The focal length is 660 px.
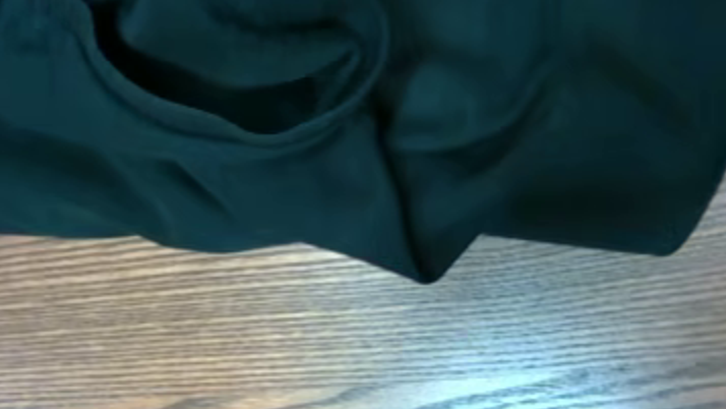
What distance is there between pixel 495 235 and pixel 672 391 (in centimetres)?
8.2

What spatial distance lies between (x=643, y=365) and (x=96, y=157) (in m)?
0.214

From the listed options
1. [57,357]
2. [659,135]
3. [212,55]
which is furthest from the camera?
[57,357]

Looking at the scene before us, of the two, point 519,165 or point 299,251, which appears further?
point 299,251

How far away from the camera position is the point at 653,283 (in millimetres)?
221

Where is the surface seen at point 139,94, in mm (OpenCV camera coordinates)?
(-78, -38, 233)

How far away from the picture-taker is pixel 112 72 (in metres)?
0.233

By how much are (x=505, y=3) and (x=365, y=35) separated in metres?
0.047

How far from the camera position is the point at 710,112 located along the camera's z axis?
20.5 cm

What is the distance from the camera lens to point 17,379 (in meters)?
0.298

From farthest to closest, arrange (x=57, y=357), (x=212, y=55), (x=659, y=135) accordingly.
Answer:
(x=57, y=357), (x=212, y=55), (x=659, y=135)

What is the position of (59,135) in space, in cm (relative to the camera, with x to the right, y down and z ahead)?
(-11.6, -2.6, 25.4)

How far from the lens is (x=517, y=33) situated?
0.213m

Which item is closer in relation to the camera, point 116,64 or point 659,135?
point 659,135

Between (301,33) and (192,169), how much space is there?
0.063 metres

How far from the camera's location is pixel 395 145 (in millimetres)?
227

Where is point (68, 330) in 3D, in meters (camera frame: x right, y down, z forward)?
(-0.129, 0.055, 0.286)

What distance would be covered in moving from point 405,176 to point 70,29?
132 mm

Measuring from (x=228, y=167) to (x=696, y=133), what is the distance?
15.6 centimetres

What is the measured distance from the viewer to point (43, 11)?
0.793ft

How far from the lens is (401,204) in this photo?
0.756 ft

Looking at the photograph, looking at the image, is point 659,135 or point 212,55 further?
point 212,55

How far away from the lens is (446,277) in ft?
0.784
